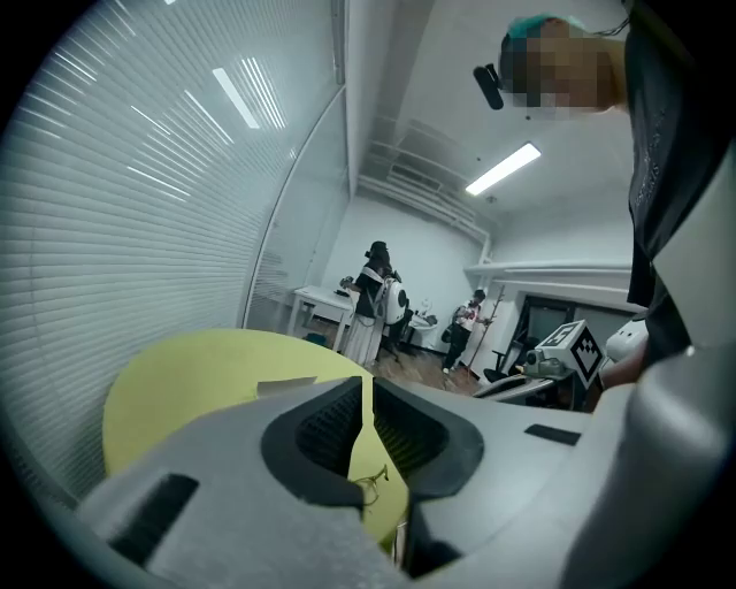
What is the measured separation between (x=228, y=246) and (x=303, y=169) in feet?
2.426

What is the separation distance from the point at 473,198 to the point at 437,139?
1.335 meters

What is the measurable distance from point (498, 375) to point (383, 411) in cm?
278.1

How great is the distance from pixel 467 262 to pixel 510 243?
93.0 centimetres

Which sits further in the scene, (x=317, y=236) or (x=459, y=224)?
(x=459, y=224)

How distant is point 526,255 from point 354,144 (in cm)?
306.4

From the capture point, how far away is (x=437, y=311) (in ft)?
10.974

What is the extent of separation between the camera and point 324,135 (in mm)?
1018

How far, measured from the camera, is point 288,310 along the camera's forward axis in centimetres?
174.3

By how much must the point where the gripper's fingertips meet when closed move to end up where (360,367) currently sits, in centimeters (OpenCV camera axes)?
(-3.4, 27.8, 60.9)

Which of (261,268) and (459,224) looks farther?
(459,224)

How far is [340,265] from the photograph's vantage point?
317.6 centimetres

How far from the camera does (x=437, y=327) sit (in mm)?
3362

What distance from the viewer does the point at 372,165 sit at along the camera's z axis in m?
2.786

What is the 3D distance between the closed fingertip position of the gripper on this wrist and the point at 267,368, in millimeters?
538

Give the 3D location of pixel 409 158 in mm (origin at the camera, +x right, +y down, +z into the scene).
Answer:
(737, -2269, 2486)

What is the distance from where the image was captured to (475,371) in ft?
9.192

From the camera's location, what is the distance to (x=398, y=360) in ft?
8.710

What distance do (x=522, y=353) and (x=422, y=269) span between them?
7.325 feet

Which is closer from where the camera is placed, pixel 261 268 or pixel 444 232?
pixel 261 268

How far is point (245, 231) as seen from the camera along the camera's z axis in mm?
710

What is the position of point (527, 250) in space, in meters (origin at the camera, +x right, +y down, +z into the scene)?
(2.685, -0.691, 2.256)

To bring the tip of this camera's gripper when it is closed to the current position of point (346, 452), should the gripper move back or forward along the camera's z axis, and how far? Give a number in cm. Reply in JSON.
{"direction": "back", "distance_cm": 3.3}

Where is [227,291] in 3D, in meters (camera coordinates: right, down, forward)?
(-0.681, 0.001, 0.717)

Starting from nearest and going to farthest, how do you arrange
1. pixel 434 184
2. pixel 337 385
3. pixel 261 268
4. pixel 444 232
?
pixel 337 385 → pixel 261 268 → pixel 434 184 → pixel 444 232

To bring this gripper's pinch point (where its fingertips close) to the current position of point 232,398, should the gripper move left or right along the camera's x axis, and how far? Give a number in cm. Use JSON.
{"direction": "left", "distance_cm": 32.8}

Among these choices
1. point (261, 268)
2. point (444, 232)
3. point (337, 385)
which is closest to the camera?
point (337, 385)
